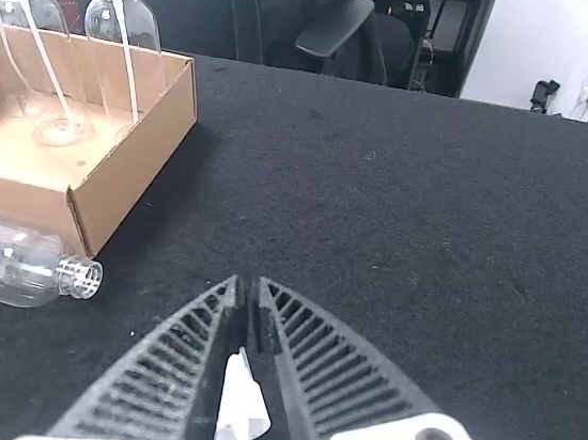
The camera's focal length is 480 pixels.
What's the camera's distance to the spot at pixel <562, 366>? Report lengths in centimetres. 22.6 centimetres
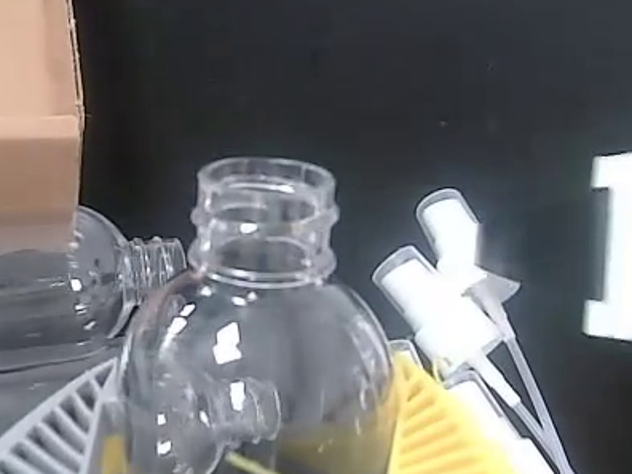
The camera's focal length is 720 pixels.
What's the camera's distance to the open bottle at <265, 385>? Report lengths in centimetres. 10.3 centimetres
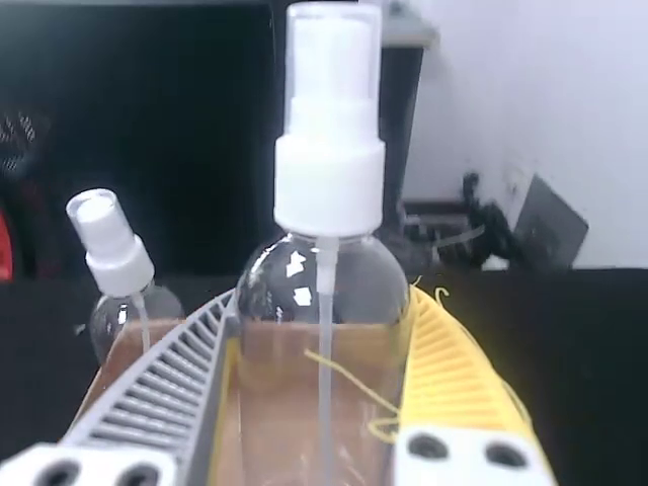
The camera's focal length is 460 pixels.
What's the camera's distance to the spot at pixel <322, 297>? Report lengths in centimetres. 10.0 centimetres
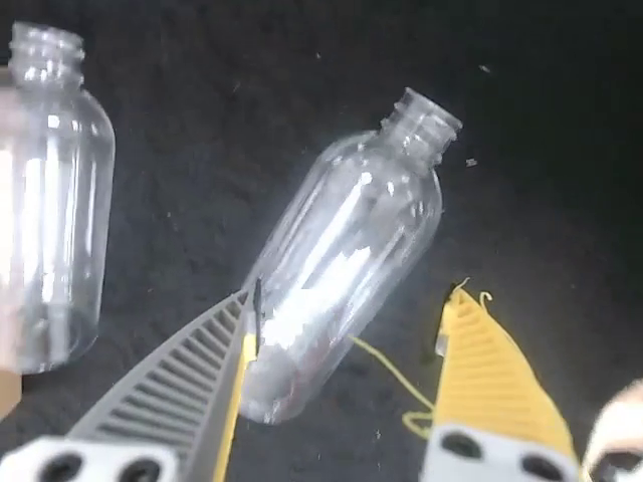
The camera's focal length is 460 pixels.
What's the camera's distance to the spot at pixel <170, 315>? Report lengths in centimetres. 20.3 centimetres
